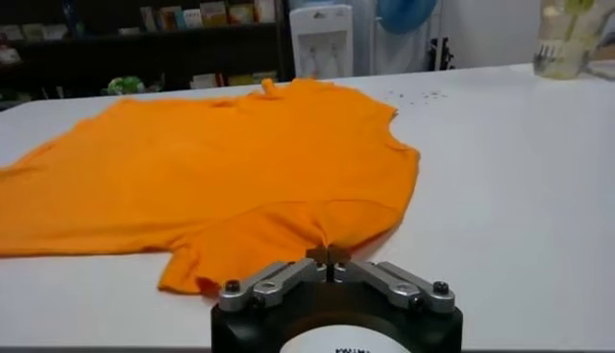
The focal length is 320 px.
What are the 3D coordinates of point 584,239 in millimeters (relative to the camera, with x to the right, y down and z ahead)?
(203, 46, 232)

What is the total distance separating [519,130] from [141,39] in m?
2.167

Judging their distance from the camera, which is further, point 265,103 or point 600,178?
point 265,103

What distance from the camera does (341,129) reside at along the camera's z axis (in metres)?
0.436

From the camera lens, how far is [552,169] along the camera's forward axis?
1.029 feet

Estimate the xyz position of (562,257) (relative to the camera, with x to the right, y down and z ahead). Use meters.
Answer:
(0.177, 0.056, 0.219)

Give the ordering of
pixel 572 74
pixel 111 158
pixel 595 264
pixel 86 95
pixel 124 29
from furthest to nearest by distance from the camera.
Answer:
pixel 86 95 > pixel 124 29 > pixel 572 74 > pixel 111 158 > pixel 595 264

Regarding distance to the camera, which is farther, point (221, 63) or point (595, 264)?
point (221, 63)

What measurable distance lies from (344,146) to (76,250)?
0.292 metres

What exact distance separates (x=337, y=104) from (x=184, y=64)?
179.3 cm

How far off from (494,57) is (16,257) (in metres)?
2.226

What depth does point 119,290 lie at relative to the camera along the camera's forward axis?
0.229 m

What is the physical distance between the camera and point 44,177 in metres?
0.392

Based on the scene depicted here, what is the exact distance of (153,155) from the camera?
415 millimetres

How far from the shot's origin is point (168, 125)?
0.512m

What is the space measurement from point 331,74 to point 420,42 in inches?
25.30

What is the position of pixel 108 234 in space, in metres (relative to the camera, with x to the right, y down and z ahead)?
(-0.185, 0.052, 0.284)

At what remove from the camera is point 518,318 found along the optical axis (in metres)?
0.184

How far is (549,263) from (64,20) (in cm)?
260.7

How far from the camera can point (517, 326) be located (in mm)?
180

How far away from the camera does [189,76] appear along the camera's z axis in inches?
79.47

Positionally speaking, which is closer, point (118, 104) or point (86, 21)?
point (118, 104)

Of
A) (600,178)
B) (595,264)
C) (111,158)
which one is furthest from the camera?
(111,158)
